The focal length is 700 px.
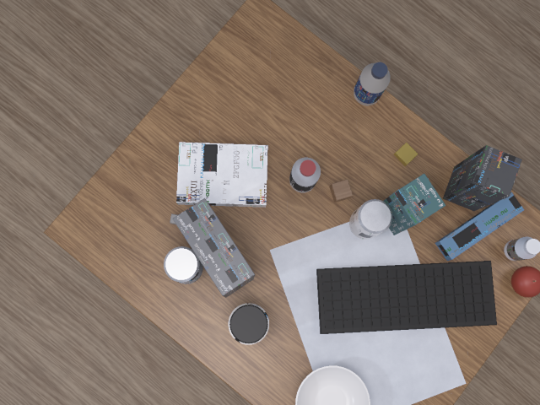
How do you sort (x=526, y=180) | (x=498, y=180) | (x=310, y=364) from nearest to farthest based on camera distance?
(x=498, y=180), (x=310, y=364), (x=526, y=180)

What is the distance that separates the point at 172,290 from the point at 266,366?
241mm

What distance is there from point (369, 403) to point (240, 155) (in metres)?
0.550

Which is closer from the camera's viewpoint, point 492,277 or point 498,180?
point 498,180

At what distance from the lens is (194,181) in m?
1.417

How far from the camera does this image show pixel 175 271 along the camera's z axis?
4.269 feet

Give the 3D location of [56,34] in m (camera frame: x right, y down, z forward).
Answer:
(-0.648, -0.510, 2.142)

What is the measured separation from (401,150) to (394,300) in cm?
30.9

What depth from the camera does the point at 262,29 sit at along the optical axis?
1.504 metres

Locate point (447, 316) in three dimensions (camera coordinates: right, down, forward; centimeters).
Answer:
(35.6, 22.9, 140.9)

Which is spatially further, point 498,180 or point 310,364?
point 310,364

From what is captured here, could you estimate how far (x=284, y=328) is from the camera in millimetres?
1413

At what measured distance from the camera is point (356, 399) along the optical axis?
138.4 cm

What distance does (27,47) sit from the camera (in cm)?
213.2

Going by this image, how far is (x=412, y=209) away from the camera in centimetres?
126.9

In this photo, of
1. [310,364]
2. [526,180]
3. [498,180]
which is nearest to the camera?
[498,180]

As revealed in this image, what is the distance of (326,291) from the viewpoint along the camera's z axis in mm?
1411

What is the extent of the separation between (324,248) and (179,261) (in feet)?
1.016

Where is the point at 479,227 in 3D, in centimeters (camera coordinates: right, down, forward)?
(42.4, 5.0, 142.0)

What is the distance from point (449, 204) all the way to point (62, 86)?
1.242 m

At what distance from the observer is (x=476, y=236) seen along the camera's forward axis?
141.7 cm

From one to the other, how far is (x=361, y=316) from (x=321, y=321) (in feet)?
0.263
